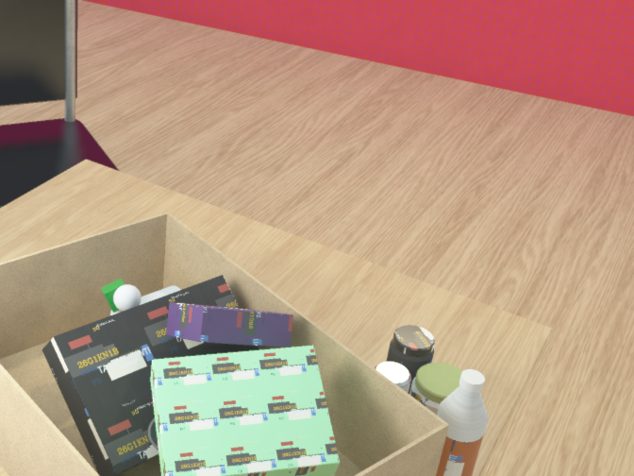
Depth of the box at (229, 325) from the viewer?
A) 0.59 m
B) 2.78 m
C) 1.28 m
Answer: C
Depth of the bottle at (463, 425) from the viewer?
A) 2.86 m
B) 4.32 m
C) 1.89 m
D) 1.25 m
Answer: D
Depth of the ball at (126, 297) from the viewer?
A) 2.03 m
B) 1.39 m
Answer: B
